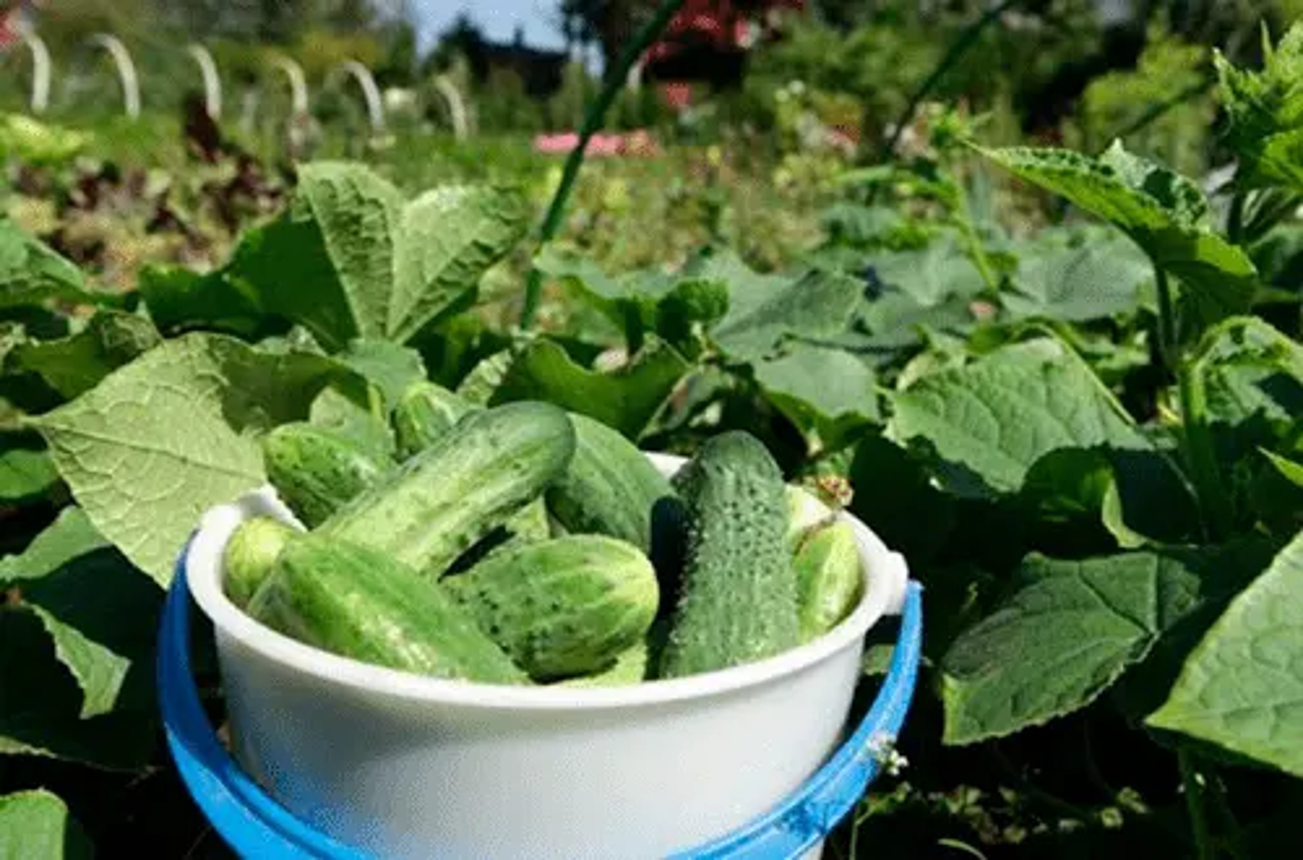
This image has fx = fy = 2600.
the cucumber seen at (373,613) observed depth: 831 mm
distance the cucumber seen at (373,613) to the pile of cucumber seen at (538,551): 74 mm
camera-to-pile of cucumber seen at (538,551) distance: 882 mm
the plant stem seen at (1192,418) range from camera: 999 mm
